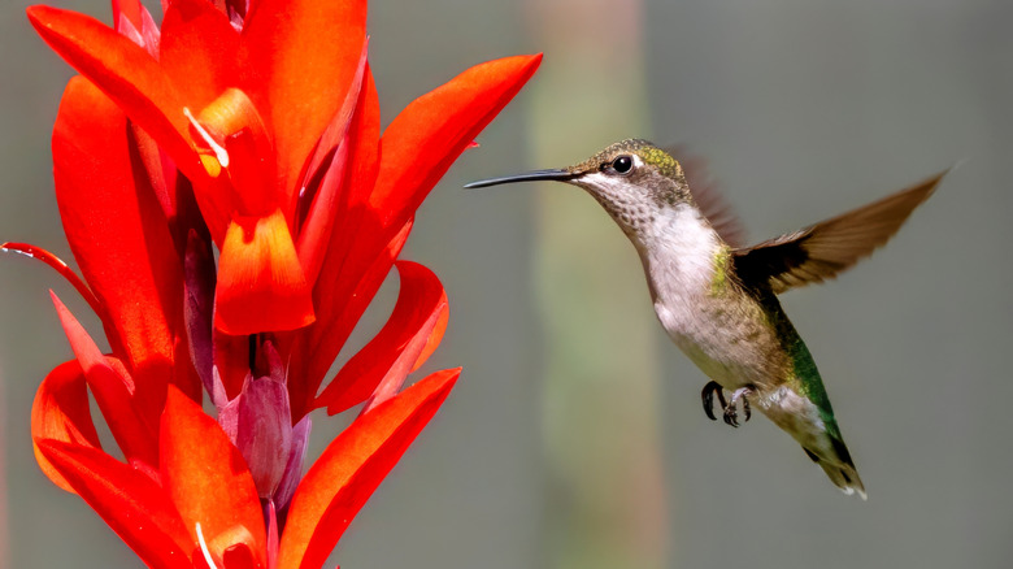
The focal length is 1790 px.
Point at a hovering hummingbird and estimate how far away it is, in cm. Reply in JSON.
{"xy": [734, 287], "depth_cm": 28.6}
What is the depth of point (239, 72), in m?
0.184
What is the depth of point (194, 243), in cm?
18.9
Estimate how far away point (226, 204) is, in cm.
18.4
